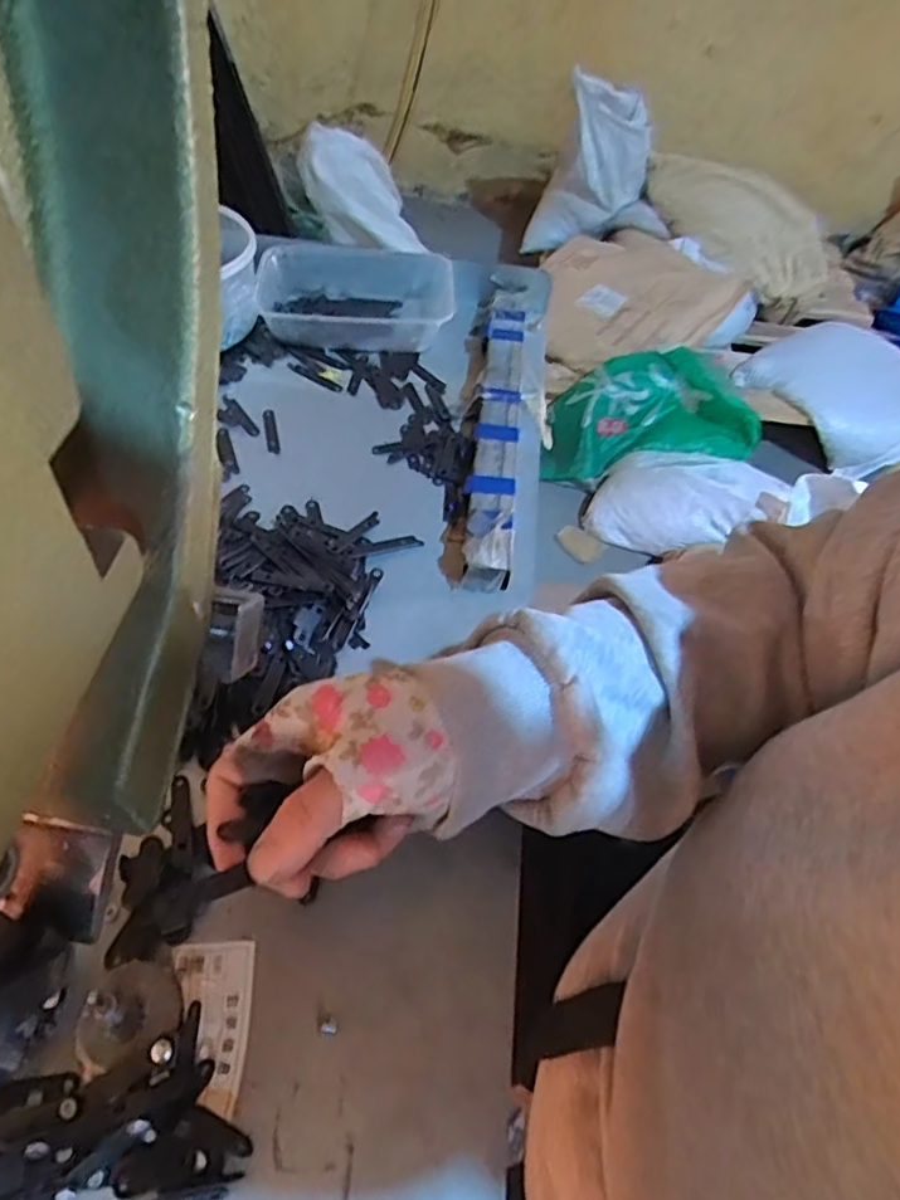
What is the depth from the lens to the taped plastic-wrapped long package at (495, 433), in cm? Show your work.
Edge pixels: (516, 265), (485, 591)
True span parallel to the image plane ≈ 24.8 cm
Span in the image = √((516 − 485)² + (591 − 265)²) = 327 px
Focal length ≈ 710 px
Depth = focal length × true span / span in the image = 710 × 24.8 / 327 = 53.8 cm
